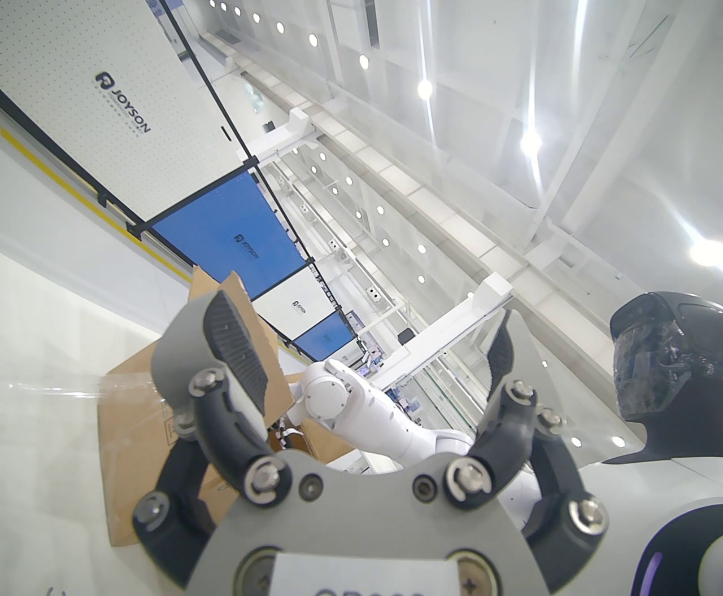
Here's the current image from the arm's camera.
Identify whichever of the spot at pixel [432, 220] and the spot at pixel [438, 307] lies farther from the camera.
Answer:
Between the spot at pixel [438, 307] and the spot at pixel [432, 220], the one that lies farther from the camera is the spot at pixel [438, 307].
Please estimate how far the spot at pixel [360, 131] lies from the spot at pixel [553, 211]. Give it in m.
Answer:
distance from the spot at pixel [360, 131] to the spot at pixel [553, 211] is roughly 5.30 metres
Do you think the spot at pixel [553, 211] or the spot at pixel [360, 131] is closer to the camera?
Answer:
Looking at the spot at pixel [553, 211] and the spot at pixel [360, 131], the camera sits closer to the spot at pixel [553, 211].
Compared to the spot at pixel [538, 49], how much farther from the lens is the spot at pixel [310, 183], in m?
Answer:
The range offset of the spot at pixel [310, 183] beyond the spot at pixel [538, 49] is 5.07 metres.
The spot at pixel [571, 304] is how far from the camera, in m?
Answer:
The spot at pixel [571, 304] has a depth from the camera of 5.52 metres.
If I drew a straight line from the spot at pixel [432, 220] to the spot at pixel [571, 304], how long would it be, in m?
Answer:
The spot at pixel [571, 304] lies at a distance from the spot at pixel [432, 220] of about 3.47 metres.
